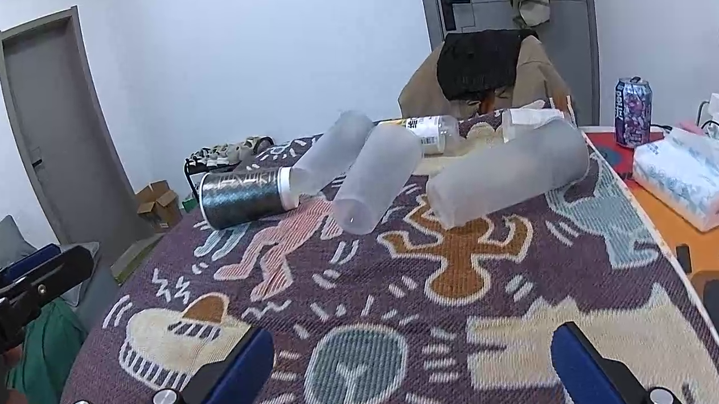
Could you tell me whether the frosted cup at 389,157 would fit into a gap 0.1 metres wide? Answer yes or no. yes
